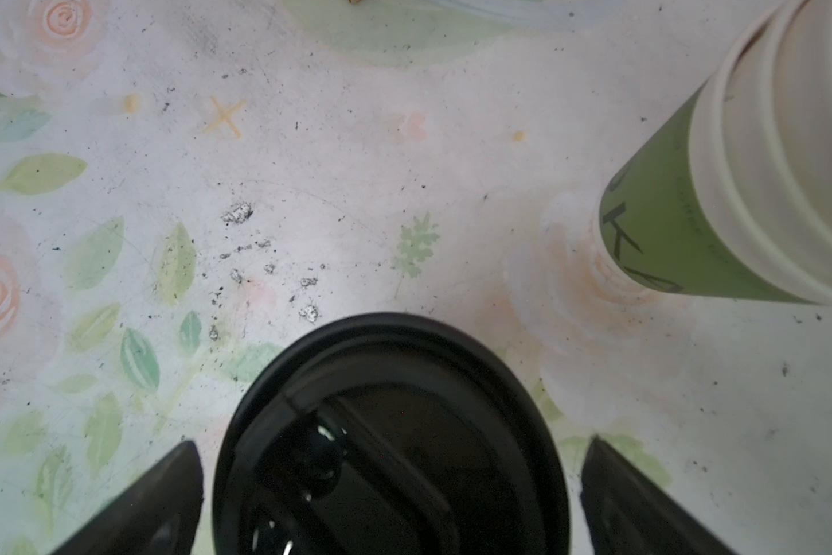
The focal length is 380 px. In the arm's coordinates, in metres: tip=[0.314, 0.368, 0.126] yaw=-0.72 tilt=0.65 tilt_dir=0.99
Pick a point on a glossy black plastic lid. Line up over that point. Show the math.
Glossy black plastic lid: at (391, 445)
Where the gripper would land: (386, 462)
Offset right in the picture ≈ 0.002 m
Offset up in the picture ≈ 0.007 m
Picture right, in the arm's axes = (cos(yaw), sin(yaw)) = (cos(-0.72), sin(-0.72)) = (0.752, -0.659)
Picture up, in the arm's axes = (-sin(yaw), cos(yaw)) = (0.659, 0.752)
Move = offset right * picture right + offset up * picture up = 0.002 * (0.752, -0.659) + 0.007 * (0.659, 0.752) = (0.006, 0.004) m
Target = tip + move = (0.314, 0.368) + (0.006, 0.004) = (0.320, 0.372) m
Distance to move = sqrt(0.006^2 + 0.004^2) = 0.007 m
Lined up to begin with (within 0.02 m)? 0.007 < 0.02, so yes
